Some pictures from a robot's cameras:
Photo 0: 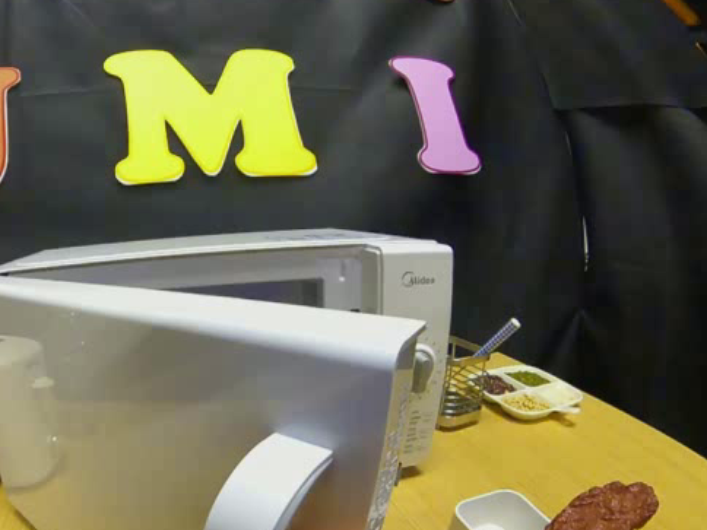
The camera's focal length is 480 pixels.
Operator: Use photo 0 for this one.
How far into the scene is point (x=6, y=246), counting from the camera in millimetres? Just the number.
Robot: 550
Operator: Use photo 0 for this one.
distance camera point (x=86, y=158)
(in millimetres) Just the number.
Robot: 622
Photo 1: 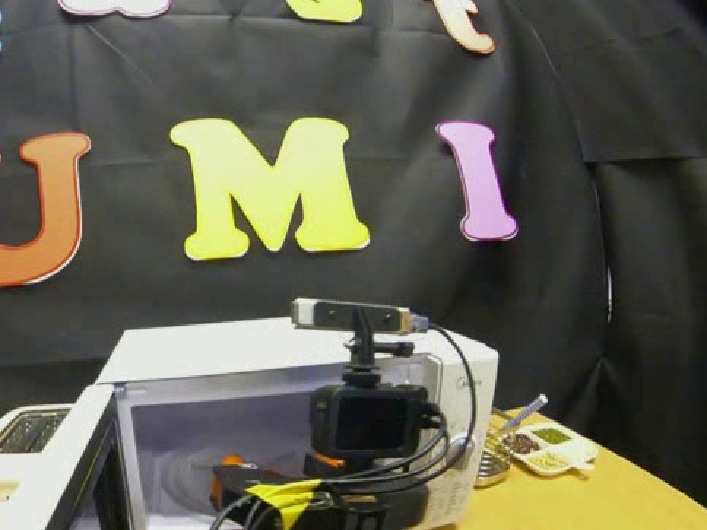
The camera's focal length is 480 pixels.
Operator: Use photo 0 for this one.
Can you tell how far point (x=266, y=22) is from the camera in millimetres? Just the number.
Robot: 781
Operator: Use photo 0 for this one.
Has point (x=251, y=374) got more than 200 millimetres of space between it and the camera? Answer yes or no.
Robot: no
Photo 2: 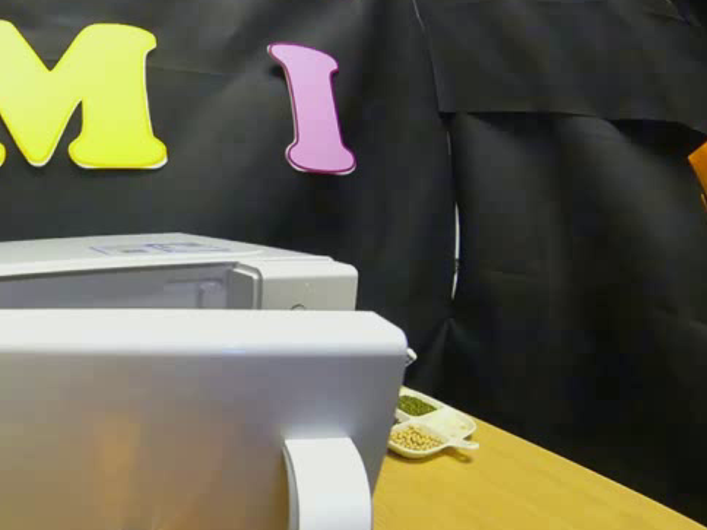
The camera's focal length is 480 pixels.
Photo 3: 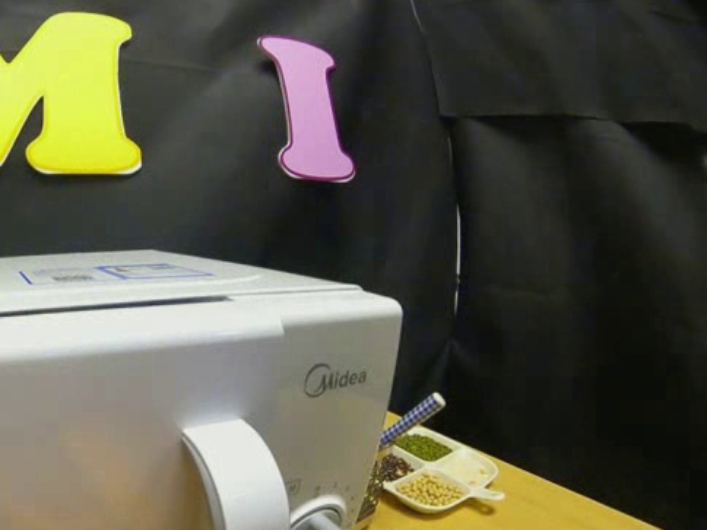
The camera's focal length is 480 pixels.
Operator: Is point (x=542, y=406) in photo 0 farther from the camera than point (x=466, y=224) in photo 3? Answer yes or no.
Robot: no
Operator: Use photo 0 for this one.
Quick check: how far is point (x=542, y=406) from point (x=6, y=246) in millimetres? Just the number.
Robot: 807
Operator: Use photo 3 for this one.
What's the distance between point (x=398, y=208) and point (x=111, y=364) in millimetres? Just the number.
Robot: 774
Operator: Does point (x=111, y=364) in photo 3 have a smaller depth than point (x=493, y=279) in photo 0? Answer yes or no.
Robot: yes
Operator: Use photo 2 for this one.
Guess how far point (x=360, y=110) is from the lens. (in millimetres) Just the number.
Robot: 875
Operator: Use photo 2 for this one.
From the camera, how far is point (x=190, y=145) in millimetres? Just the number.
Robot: 638
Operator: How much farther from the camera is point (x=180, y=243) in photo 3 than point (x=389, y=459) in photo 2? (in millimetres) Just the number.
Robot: 71
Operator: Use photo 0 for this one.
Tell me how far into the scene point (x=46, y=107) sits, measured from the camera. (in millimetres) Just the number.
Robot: 591
